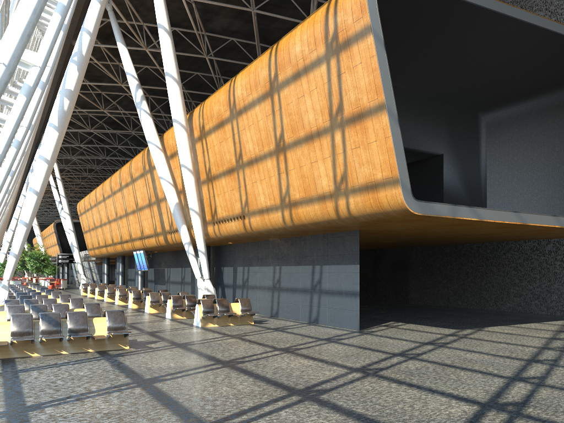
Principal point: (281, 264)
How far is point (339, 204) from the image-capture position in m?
12.5

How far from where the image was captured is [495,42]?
46.4 ft

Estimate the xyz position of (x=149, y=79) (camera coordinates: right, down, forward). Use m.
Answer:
(-10.93, -15.24, 40.08)

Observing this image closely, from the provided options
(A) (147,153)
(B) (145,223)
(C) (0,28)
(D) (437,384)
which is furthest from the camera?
(B) (145,223)

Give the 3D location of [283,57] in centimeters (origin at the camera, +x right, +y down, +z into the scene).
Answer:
(5, -553, 1295)

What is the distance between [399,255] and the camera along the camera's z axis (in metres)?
27.9

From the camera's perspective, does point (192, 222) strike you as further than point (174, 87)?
Yes

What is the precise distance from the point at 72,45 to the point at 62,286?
26174 mm

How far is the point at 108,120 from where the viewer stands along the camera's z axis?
50.9 m

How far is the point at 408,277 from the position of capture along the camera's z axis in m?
27.3

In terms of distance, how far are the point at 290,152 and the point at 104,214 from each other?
83.6 ft

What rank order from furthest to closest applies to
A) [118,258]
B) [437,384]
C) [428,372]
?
[118,258] > [428,372] > [437,384]

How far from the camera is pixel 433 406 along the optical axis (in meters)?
6.40

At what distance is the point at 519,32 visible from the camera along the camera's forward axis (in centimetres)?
1359

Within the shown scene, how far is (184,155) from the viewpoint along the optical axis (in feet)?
61.6

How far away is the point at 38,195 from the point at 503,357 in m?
15.1

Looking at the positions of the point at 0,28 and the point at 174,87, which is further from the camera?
the point at 174,87

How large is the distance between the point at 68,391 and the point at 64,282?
44.0 metres

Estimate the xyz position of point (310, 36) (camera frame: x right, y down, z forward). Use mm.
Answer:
(693, -5562, 11868)

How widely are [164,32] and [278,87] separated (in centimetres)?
677

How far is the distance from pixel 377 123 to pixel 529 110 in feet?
40.3

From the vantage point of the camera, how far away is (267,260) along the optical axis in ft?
63.8

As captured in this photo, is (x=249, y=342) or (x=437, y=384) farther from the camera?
(x=249, y=342)
